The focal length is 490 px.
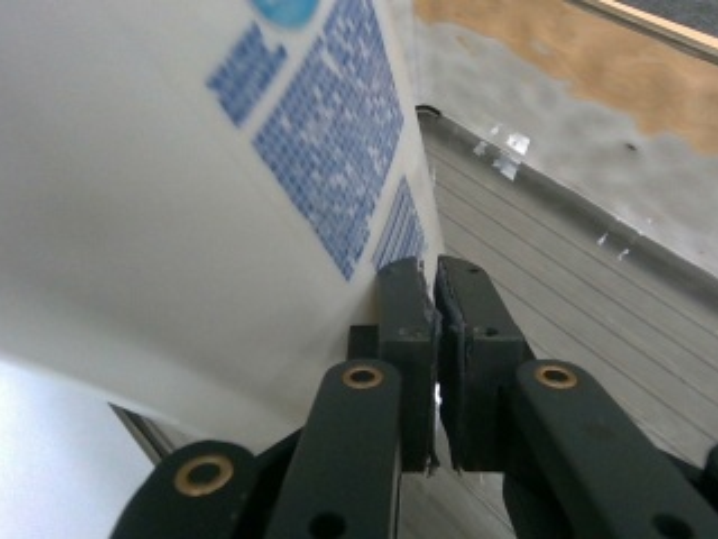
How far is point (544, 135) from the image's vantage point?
179 millimetres

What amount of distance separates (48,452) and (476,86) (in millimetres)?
208

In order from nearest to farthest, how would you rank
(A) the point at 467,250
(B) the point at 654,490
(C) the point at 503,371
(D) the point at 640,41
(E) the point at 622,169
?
(B) the point at 654,490 → (C) the point at 503,371 → (D) the point at 640,41 → (E) the point at 622,169 → (A) the point at 467,250

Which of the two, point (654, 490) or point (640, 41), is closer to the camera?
point (654, 490)

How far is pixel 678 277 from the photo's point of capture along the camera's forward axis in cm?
16.3

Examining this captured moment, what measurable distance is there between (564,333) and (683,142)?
69mm

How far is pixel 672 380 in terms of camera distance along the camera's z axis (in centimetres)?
15.0

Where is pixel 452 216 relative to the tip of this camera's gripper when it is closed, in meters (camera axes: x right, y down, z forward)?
(0.022, -0.027, 0.080)

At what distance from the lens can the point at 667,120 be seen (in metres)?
0.136

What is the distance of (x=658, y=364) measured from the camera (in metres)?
0.152

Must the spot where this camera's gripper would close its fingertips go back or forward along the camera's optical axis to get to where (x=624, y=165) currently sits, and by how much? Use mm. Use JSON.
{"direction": "forward", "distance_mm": 48}

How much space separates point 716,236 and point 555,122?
0.065 metres

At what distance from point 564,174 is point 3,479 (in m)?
0.231

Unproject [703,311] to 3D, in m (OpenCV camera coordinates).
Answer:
(0.116, 0.014, 0.157)

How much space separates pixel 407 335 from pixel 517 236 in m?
0.120

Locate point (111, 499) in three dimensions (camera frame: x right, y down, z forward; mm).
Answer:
(-82, 76, 166)

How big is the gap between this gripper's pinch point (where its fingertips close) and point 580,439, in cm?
5.9

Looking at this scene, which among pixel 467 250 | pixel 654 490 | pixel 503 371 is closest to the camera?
pixel 654 490

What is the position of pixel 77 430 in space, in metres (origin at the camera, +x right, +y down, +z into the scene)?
(-0.100, 0.057, 0.179)

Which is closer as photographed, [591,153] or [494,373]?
[494,373]

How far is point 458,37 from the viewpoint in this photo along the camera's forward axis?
18.0cm

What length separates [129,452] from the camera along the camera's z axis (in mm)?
172

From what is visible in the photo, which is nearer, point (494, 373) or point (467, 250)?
point (494, 373)

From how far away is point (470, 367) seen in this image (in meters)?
0.075

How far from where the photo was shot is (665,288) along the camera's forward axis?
0.163m

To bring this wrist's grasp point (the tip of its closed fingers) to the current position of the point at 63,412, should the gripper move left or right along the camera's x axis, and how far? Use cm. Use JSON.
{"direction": "left", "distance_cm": 12.3}

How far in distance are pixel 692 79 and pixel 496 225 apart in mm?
80
